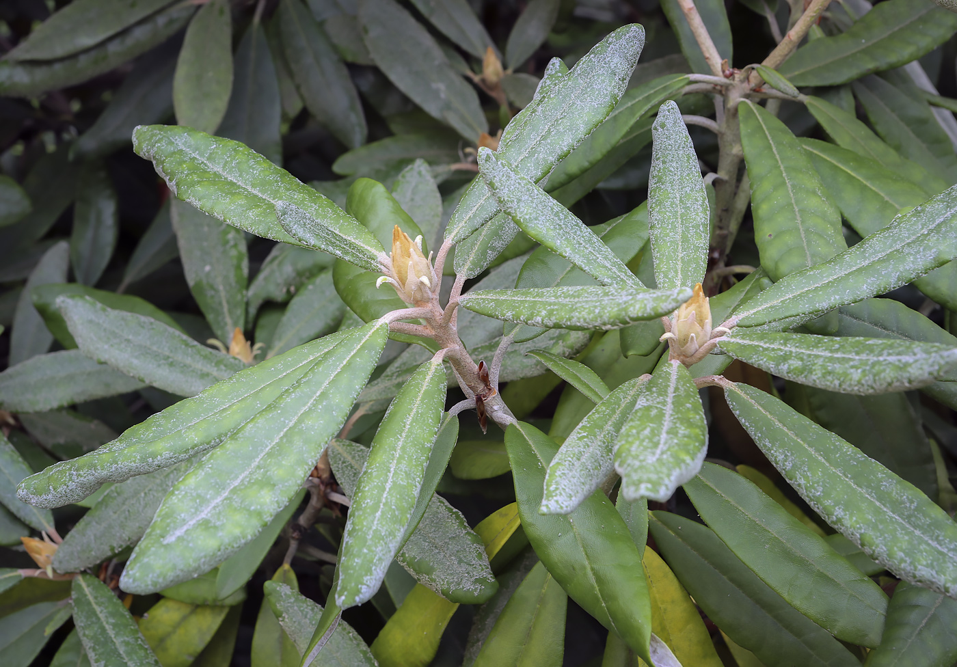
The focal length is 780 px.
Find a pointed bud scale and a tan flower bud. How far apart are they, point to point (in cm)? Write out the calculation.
Pointed bud scale: at (693, 322), depth ≈ 25.0 cm
Tan flower bud: at (409, 270), depth ≈ 25.4 cm
Offset across the image ≈ 9.2 cm
Depth offset = 25.4 − 25.0 = 0.4 cm
Straight-line distance = √(offset across the image² + depth offset²) = √(9.2² + 0.4²) = 9.2 cm
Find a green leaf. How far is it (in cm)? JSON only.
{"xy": [175, 427], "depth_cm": 23.8}
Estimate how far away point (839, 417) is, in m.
0.329
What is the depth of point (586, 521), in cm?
25.3
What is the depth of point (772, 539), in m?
0.267
